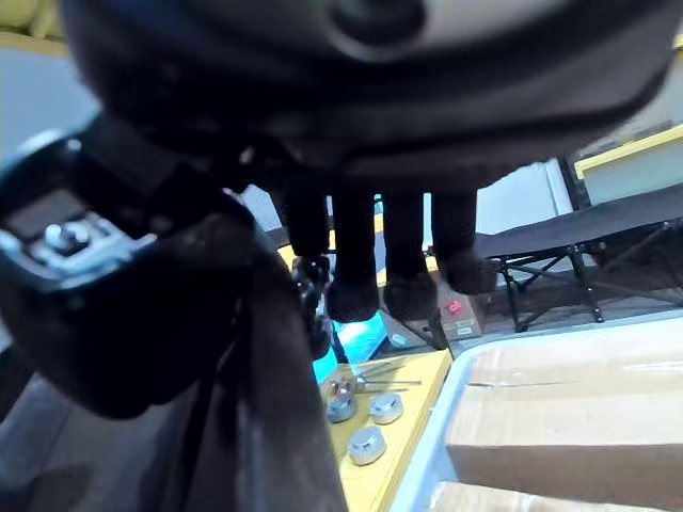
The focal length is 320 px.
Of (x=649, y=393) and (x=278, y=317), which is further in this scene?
(x=649, y=393)

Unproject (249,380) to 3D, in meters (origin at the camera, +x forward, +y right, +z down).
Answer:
(0.061, -0.019, 0.022)

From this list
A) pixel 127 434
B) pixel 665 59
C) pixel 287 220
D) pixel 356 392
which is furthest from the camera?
pixel 356 392

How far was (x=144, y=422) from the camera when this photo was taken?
6.3 centimetres

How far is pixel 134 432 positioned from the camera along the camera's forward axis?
0.210 ft

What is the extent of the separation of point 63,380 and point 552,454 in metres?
0.295

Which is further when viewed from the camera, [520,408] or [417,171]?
[520,408]

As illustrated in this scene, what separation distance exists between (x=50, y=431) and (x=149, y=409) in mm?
42

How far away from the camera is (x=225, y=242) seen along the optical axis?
64mm

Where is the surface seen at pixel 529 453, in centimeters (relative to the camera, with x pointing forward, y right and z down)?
(24.6, 13.6, 14.2)

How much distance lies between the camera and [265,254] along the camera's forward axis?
74mm

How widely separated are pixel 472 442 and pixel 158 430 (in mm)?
272

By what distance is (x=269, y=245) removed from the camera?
7.7 centimetres

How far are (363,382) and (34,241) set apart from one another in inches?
48.56

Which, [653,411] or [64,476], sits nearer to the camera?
[64,476]

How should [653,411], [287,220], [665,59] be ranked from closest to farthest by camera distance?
1. [665,59]
2. [287,220]
3. [653,411]

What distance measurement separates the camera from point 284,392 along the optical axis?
66 mm

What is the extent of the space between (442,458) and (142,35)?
0.356 metres

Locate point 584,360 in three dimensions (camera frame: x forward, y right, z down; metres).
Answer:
(0.312, 0.224, 0.091)

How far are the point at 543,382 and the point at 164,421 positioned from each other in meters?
0.335

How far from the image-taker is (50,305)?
0.052m

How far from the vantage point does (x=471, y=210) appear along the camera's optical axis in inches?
3.59

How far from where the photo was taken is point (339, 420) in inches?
40.39
